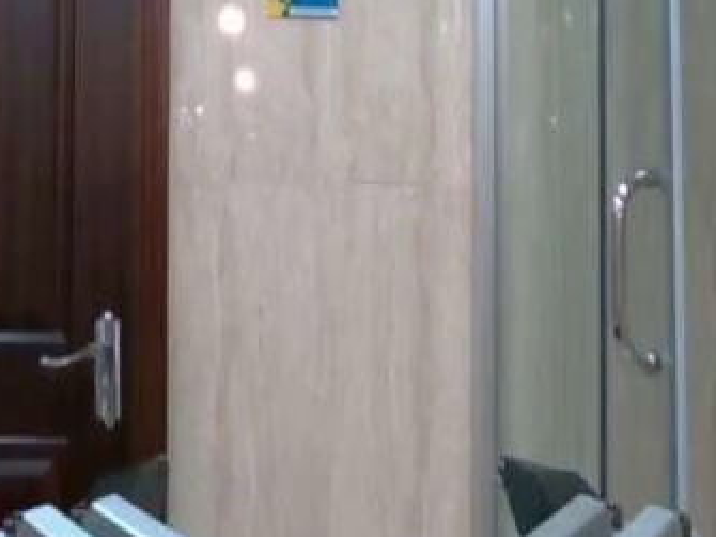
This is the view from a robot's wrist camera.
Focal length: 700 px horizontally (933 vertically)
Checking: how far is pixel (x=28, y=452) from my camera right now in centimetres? 113.3 centimetres.
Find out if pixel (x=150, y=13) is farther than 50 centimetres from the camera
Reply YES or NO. YES.
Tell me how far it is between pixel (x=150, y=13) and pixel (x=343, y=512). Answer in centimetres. 66.4 centimetres.
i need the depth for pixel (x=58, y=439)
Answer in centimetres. 114.0 centimetres.
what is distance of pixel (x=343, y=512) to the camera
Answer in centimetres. 111.2 centimetres.
